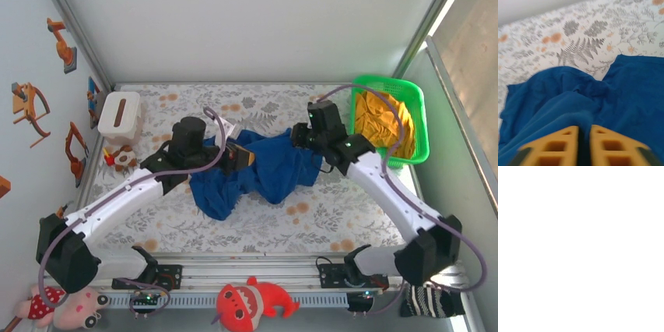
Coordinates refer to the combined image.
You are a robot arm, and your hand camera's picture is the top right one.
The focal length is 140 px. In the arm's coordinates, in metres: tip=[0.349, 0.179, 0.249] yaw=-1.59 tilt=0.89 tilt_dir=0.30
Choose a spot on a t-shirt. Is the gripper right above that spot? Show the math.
T-shirt: pixel (638, 93)
Spot straight below the gripper: (622, 133)
Offset right in the image ~ 0.044 m
Offset up in the image ~ 0.082 m
Image right, in the arm's axes = (cos(yaw), sin(yaw)) = (cos(-1.59), sin(-1.59)) = (-0.019, -1.000)
Image up, in the arm's axes = (-sin(yaw), cos(yaw)) = (1.000, -0.019)
Move = offset right * image right + offset up * image up = 0.044 * (-0.019, -1.000) + 0.082 * (1.000, -0.019) = (0.081, -0.046) m
New position = tip + move = (0.349, 0.179) + (0.081, -0.046) = (0.430, 0.133) m
Length of the move = sqrt(0.081**2 + (-0.046)**2) = 0.093 m
Lined up (within 0.02 m)? 0.093 >= 0.02, so no
